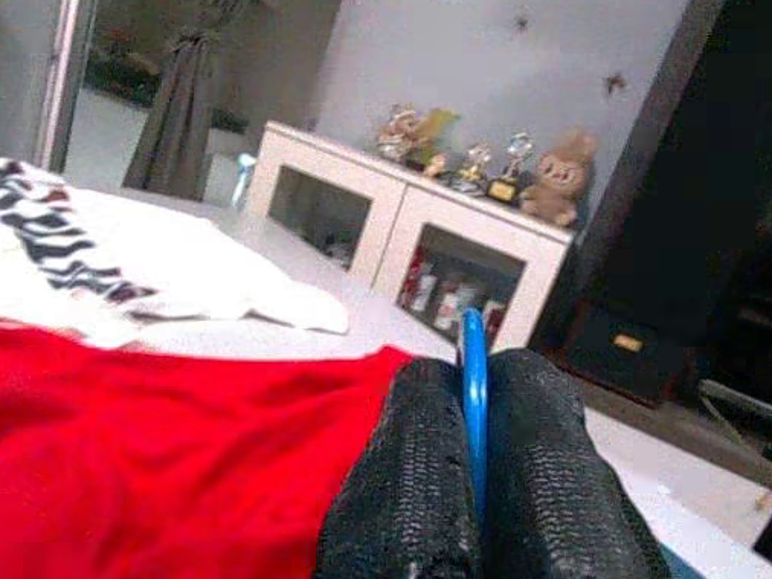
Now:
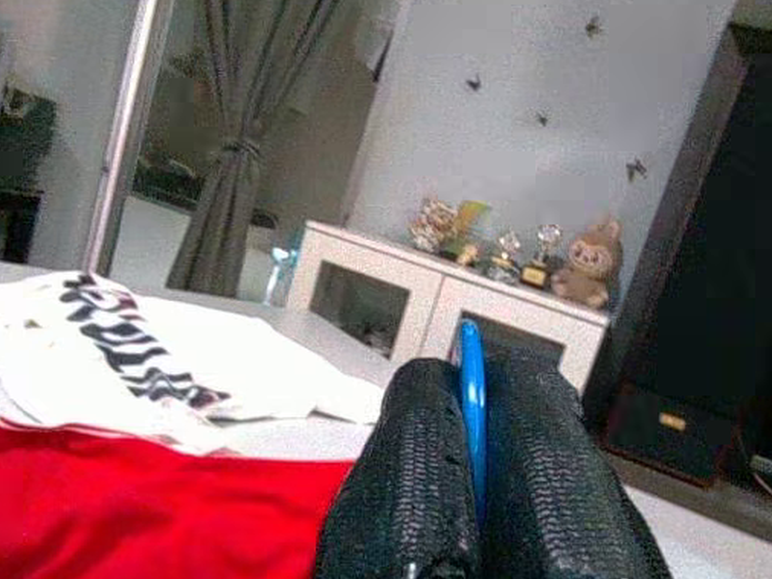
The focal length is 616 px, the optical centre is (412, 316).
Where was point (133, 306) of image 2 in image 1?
[65, 198]
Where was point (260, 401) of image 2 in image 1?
[190, 299]
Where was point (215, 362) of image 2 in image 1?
[149, 259]
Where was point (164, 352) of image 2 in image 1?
[92, 245]
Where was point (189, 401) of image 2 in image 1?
[109, 294]
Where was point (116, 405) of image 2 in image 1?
[27, 297]
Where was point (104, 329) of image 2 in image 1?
[28, 219]
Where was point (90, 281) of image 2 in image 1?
[19, 170]
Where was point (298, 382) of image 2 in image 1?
[237, 284]
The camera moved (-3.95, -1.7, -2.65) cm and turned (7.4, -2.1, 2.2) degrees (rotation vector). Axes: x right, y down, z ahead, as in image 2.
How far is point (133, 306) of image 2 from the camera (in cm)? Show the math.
Match in image 1: (65, 198)
Lens distortion: small
Corrected for the turn = (65, 198) rotated by (-7.4, 2.1, -2.2) degrees = (96, 293)
Shift in x = 96 - 133 = -37 px
Pixels from centre = 96 - 412 = -316 px
Depth = (focal length * move right - pixels from centre * move ahead) / shift = (616 * (-3.95) - (-316) * (-2.65)) / (-37) = (-2433.2 - 837.4) / (-37) = -3270.6 / (-37) = 88.4 cm
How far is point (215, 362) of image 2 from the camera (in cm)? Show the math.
Match in image 1: (149, 259)
Lens distortion: small
Corrected for the turn = (149, 259) rotated by (-7.4, 2.1, -2.2) degrees = (175, 349)
Shift in x = 175 - 215 = -40 px
Pixels from centre = 175 - 412 = -237 px
Depth = (focal length * move right - pixels from centre * move ahead) / shift = (616 * (-3.95) - (-237) * (-2.65)) / (-40) = (-2433.2 - 628.05) / (-40) = -3061.25 / (-40) = 76.5 cm
